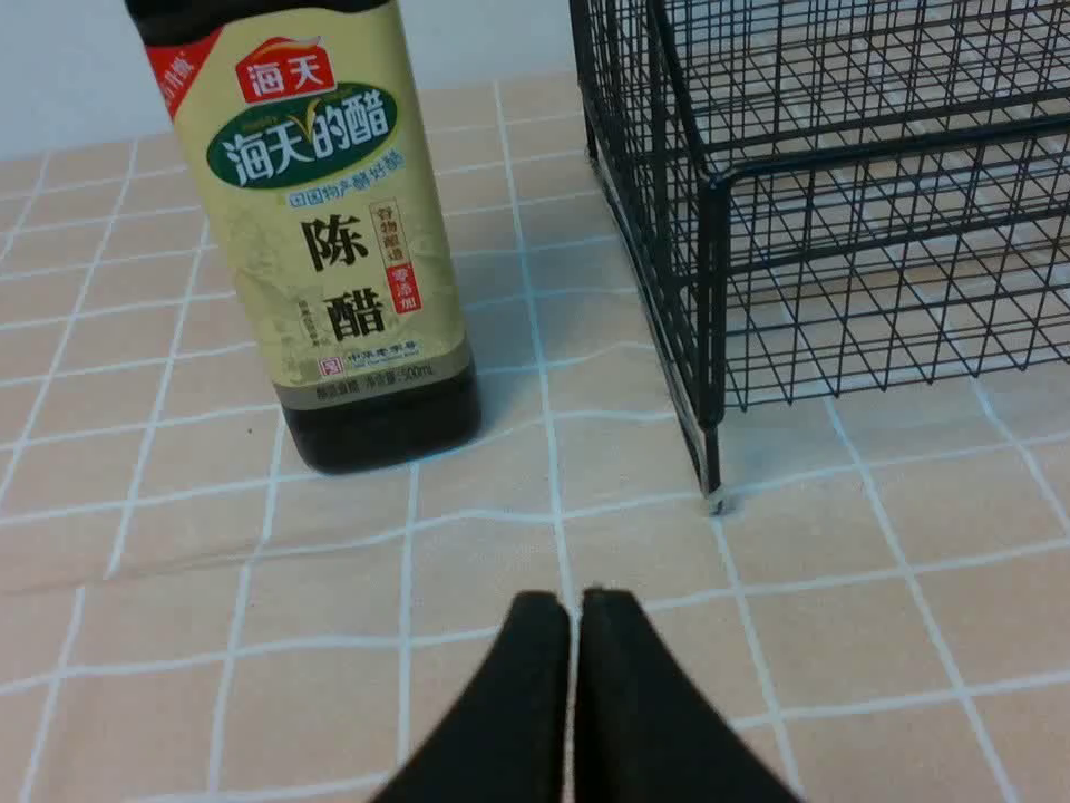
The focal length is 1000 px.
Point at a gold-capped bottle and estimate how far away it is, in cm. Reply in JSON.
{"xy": [283, 70], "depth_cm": 25.1}
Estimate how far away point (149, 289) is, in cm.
46.0
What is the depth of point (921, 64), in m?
0.532
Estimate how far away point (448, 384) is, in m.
0.332
